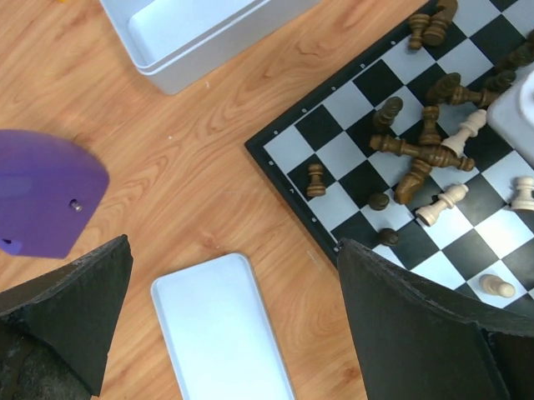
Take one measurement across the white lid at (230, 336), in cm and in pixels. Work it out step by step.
Actual size ≈ 10.2 cm
Opposite edges: (170, 356), (270, 324)
Size in the image = √((270 - 170)² + (356 - 324)²) = 105 px
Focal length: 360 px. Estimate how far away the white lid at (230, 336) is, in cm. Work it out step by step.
Depth = focal length · actual size / size in the image = 360 · 10.2 / 105 = 35.0 cm
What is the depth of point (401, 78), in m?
0.308
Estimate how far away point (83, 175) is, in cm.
33.3
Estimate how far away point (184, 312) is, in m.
0.349
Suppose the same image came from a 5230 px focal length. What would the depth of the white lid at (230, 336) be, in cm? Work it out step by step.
Depth = focal length · actual size / size in the image = 5230 · 10.2 / 105 = 508.1 cm
